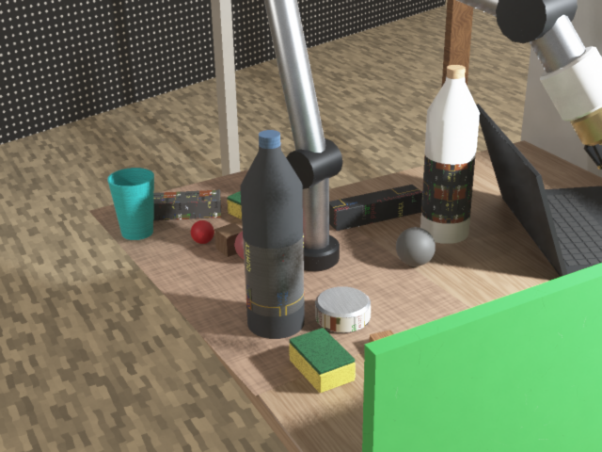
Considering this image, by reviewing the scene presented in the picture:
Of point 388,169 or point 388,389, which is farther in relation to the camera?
point 388,169

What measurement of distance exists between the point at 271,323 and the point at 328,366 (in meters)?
0.145

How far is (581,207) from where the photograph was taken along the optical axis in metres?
1.622

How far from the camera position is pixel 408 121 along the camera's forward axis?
428.5cm

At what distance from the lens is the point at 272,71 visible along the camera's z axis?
505.6 centimetres

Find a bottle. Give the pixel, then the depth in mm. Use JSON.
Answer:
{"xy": [450, 160], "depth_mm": 1459}

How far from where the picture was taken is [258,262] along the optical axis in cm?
122.6

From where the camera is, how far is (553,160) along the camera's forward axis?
185.2 centimetres

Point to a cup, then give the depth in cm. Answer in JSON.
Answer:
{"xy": [134, 201], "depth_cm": 151.7}

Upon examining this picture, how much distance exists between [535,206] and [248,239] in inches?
19.57

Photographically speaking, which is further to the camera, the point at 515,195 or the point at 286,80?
the point at 515,195

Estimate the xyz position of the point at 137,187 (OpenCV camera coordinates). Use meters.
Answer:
(-0.287, -0.067, 1.505)

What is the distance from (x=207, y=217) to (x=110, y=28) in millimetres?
2991

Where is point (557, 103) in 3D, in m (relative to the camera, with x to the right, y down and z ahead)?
(0.298, -0.143, 0.995)

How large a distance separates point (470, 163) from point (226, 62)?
2.059 m

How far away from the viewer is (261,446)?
223.0 centimetres

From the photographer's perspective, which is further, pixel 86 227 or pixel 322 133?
pixel 86 227

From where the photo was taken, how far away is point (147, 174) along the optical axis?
1.565 metres

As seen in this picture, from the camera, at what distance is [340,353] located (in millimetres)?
1185
